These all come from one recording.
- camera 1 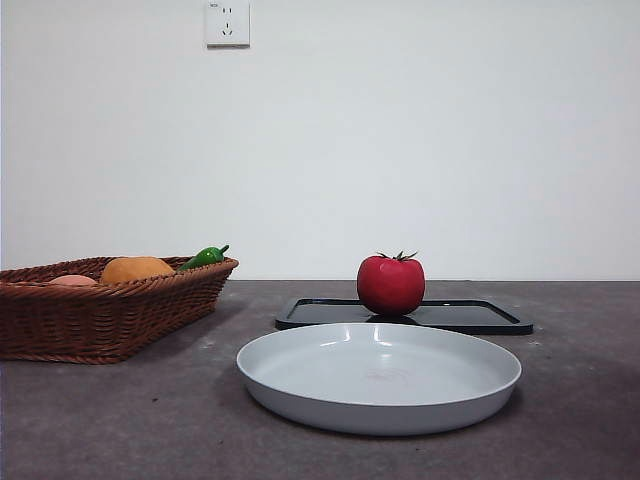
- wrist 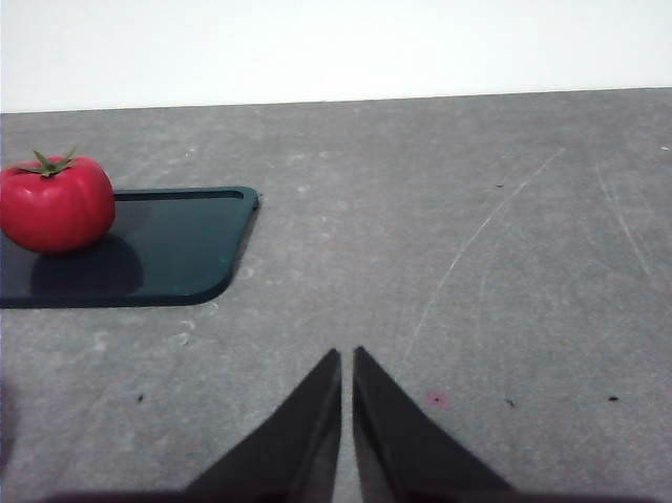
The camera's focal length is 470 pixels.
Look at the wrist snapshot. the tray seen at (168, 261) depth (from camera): 353 millimeters
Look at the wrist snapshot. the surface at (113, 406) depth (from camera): 253 millimeters
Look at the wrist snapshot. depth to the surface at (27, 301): 321 millimeters
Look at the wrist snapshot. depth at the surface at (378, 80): 660 millimeters
